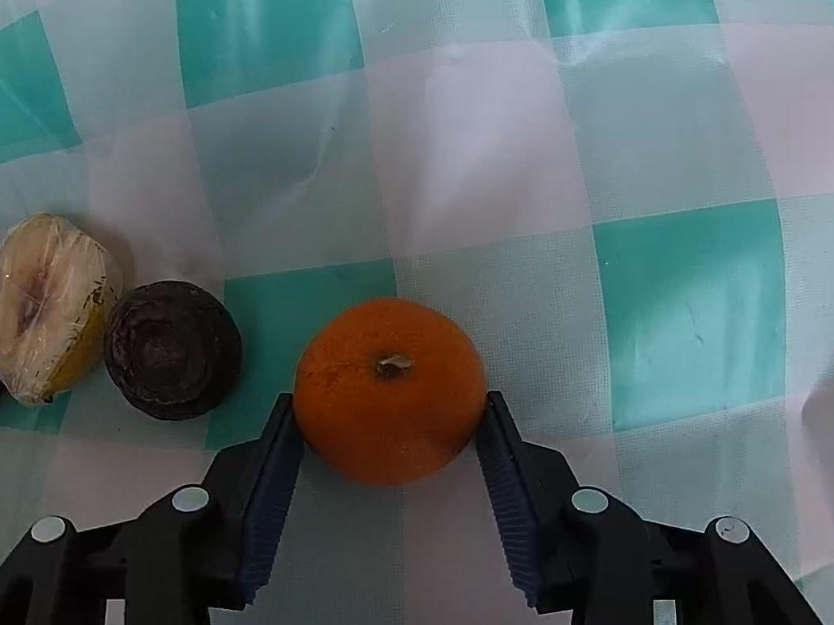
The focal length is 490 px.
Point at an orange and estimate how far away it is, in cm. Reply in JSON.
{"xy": [388, 386], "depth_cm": 9.8}
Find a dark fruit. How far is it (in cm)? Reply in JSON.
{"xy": [172, 350], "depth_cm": 12.3}
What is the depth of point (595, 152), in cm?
12.4
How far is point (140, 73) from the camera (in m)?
0.134
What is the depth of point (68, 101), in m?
0.141
